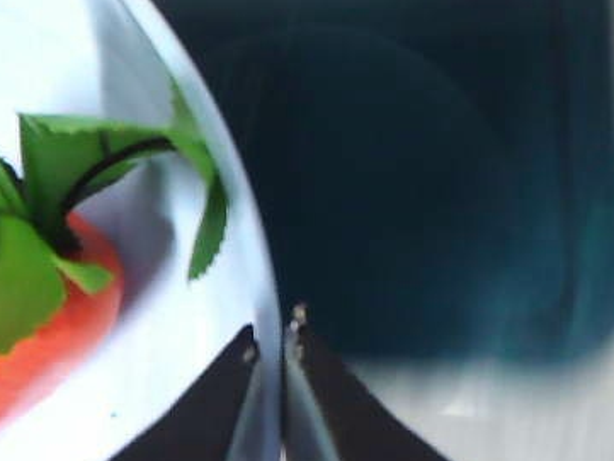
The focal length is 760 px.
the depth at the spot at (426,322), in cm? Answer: 22.0
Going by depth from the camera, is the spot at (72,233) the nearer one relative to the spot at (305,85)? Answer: Yes.
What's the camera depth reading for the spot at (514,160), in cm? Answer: 20.8
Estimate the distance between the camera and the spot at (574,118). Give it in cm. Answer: 20.2
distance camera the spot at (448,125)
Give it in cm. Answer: 21.4
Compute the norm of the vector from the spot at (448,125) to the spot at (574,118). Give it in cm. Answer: 3.2
